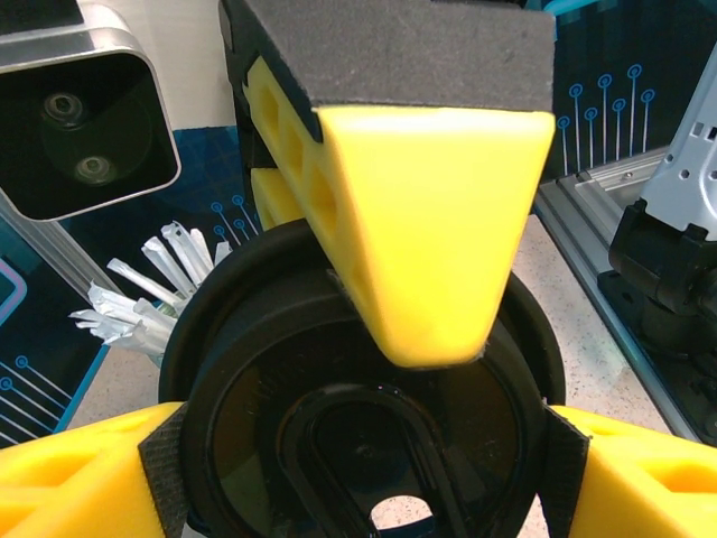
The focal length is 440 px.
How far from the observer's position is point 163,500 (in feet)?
0.259

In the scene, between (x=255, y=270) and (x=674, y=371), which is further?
(x=674, y=371)

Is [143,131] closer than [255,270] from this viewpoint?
No

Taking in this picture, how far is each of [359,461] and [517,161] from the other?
0.208 feet

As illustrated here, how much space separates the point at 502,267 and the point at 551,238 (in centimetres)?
55.6

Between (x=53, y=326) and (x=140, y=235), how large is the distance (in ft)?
0.627

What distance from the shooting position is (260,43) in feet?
0.222

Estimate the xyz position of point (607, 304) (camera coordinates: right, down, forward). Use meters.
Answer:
(0.265, 0.038, 0.460)

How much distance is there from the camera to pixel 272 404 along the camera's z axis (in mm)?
80

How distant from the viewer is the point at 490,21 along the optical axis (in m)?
0.070

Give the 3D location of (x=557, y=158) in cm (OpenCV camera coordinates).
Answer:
(28.9, -15.9, 62.9)

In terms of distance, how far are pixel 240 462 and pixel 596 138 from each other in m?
0.676

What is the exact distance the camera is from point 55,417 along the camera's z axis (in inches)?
25.11

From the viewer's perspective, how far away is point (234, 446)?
82 millimetres

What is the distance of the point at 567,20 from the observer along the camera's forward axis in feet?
1.697

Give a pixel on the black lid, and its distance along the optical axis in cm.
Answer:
(359,416), 8.4 cm

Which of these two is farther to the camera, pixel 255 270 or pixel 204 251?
pixel 204 251

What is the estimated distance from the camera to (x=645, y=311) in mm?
394
